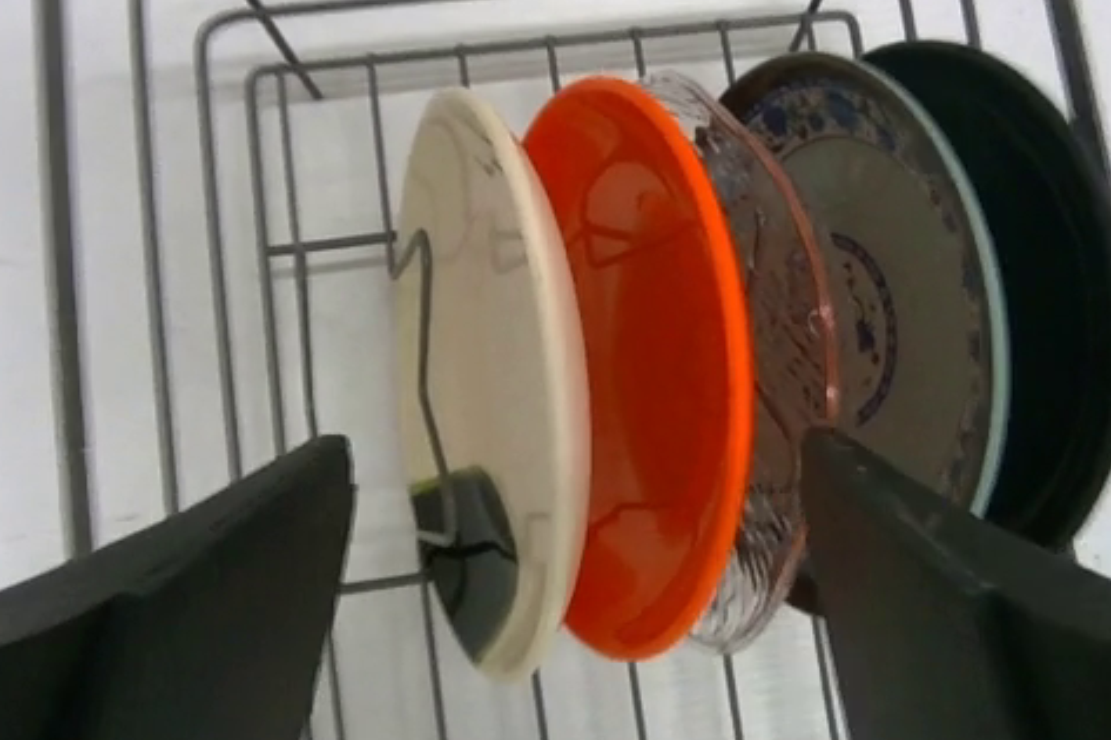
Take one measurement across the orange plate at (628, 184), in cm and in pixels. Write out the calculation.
True span ≈ 12.8 cm
Opposite edges: (623, 80), (673, 644)
Span in pixels = sqrt((673 - 623)^2 + (644 - 80)^2) = 566 px
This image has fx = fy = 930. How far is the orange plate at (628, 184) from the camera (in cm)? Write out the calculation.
Depth = focal length * true span / span in pixels = 930 * 12.8 / 566 = 21.0 cm
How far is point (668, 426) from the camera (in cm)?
21.8
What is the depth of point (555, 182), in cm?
25.5
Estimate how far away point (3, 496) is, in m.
0.306
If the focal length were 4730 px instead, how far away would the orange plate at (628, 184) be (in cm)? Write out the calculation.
Depth = focal length * true span / span in pixels = 4730 * 12.8 / 566 = 107.0 cm
